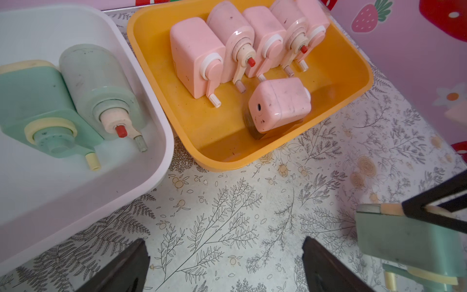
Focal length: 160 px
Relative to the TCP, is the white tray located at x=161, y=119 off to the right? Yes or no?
no

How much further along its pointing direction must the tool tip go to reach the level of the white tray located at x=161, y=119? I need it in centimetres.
I'd say 10.8cm.

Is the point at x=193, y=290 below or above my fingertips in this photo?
The point at x=193, y=290 appears below the fingertips in the photo.

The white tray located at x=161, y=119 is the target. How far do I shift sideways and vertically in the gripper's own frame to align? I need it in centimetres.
Go 7.1cm to the left and 3.8cm up.

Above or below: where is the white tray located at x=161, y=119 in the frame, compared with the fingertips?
In the frame, the white tray located at x=161, y=119 is above the fingertips.

